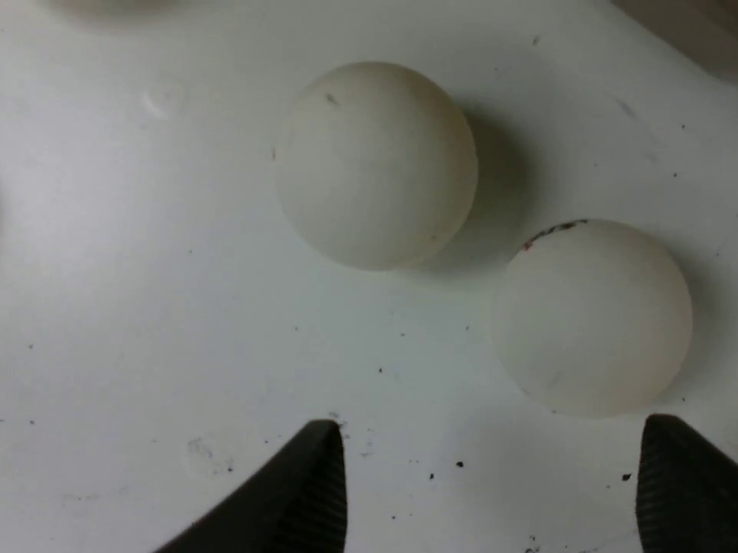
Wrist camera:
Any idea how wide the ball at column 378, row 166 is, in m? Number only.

0.04

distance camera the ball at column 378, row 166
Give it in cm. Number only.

13

